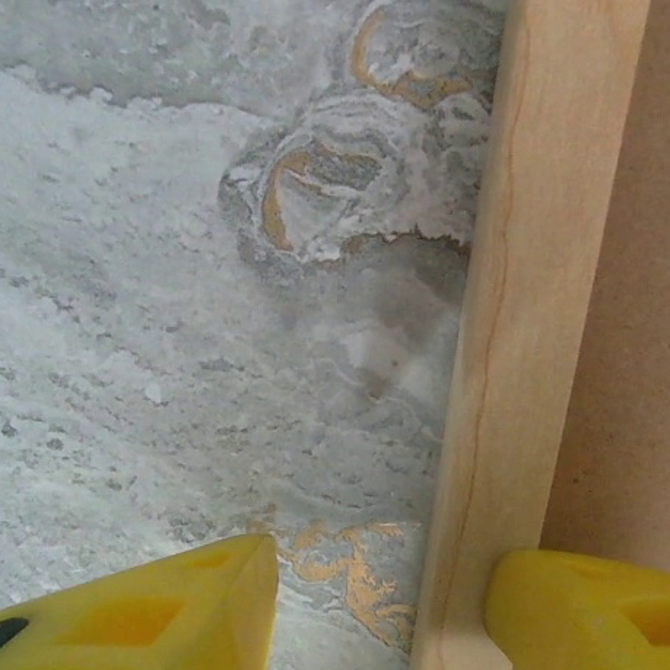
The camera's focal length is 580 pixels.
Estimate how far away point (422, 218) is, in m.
0.088
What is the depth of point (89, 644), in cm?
6.2
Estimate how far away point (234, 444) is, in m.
0.099
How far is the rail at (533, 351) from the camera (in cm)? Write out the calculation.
Physical size ≈ 1.7 cm
Endpoints: (458, 336), (577, 360)
Size in pixels = √((577 − 458)² + (360 − 336)²) = 121 px
Depth = focal length × physical size ÷ size in pixels = 580 × 1.7 ÷ 121 = 8.1 cm
